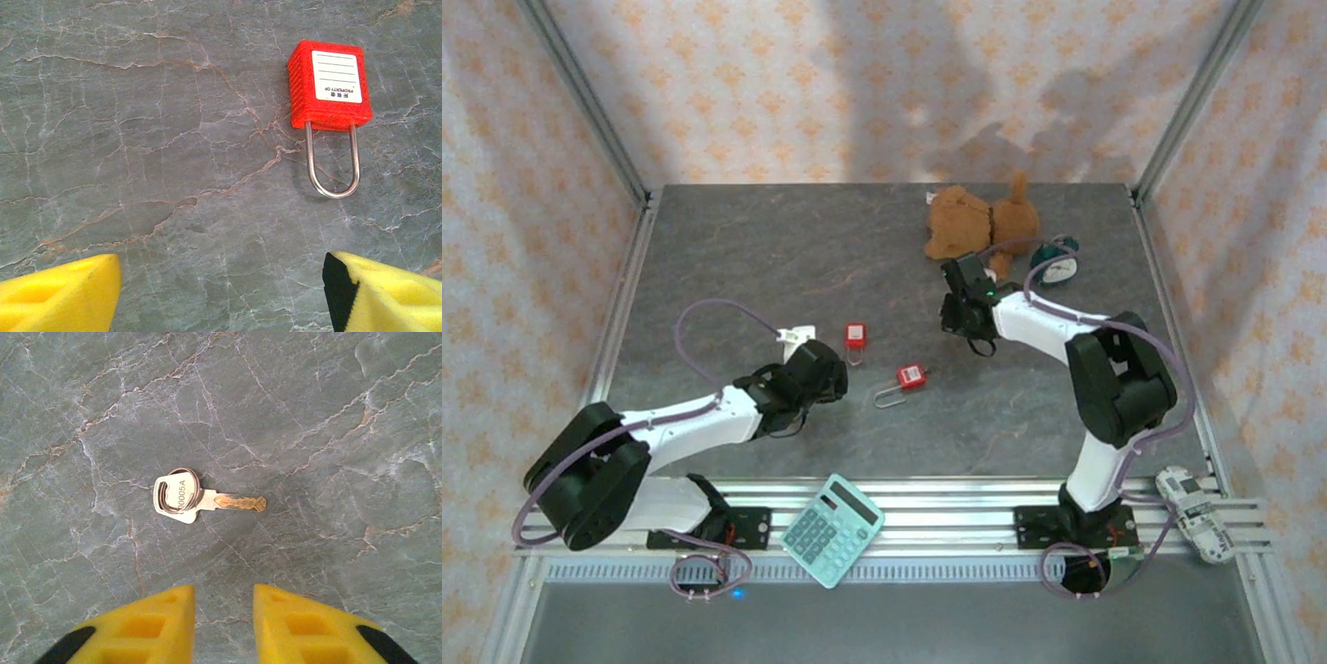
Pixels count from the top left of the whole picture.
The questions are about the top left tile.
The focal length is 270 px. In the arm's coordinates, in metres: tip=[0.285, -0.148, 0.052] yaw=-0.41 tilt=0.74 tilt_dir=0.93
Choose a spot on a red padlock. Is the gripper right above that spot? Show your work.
Red padlock: pixel (329, 84)
Where the gripper would land: (205, 260)
Error right in the picture ~ 0.064 m
Error up in the picture ~ 0.089 m
Picture right, in the arm's axes = (cos(yaw), sin(yaw)) = (cos(-0.41), sin(-0.41)) = (0.917, -0.399)
Picture up, in the arm's axes = (-sin(yaw), cos(yaw)) = (0.399, 0.917)
Move = error right * picture right + error up * picture up = 0.064 * (0.917, -0.399) + 0.089 * (0.399, 0.917) = (0.094, 0.056) m
New position = tip + move = (0.285, -0.148) + (0.094, 0.056) = (0.379, -0.092) m
Length of the move = sqrt(0.094**2 + 0.056**2) = 0.109 m
Lined up (within 0.02 m)? 0.109 >= 0.02, so no
